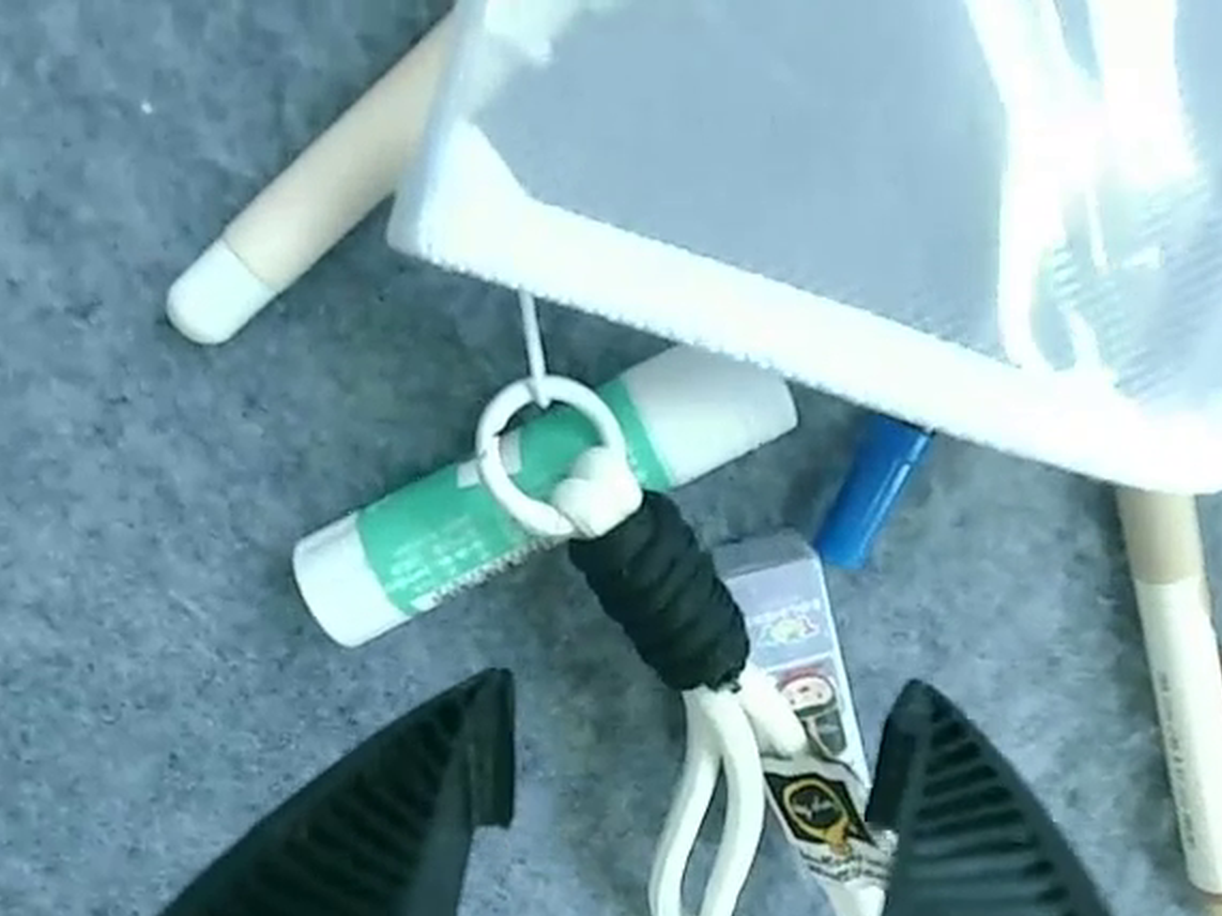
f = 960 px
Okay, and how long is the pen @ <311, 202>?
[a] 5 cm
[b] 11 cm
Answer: a
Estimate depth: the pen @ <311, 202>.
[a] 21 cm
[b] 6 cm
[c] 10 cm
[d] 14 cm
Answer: d
